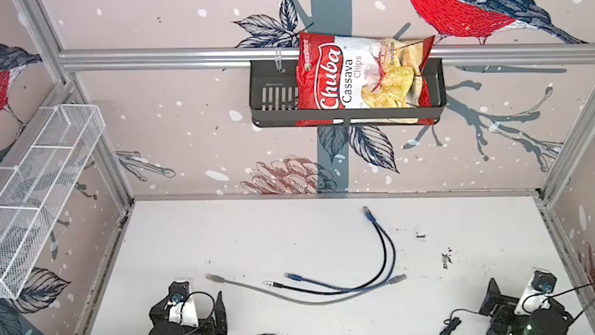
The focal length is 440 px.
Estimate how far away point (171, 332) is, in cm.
71.9
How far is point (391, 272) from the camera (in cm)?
107.4
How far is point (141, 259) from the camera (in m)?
1.106
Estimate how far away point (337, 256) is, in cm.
110.1
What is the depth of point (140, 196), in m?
1.282
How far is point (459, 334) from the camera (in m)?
0.969
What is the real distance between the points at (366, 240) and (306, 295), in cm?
23.1
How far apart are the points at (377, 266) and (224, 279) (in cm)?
37.4
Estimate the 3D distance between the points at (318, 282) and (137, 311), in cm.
42.1
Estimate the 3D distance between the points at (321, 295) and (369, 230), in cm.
24.9
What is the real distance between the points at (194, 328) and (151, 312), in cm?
8.9
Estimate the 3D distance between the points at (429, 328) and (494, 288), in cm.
18.0
